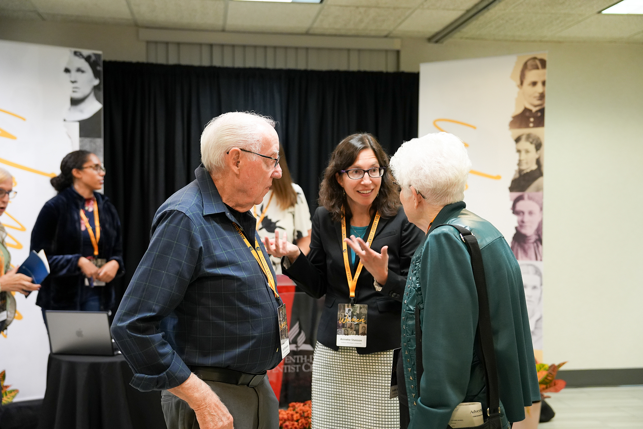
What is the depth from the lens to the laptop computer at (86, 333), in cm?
242.8
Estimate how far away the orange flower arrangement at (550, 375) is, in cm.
385.2
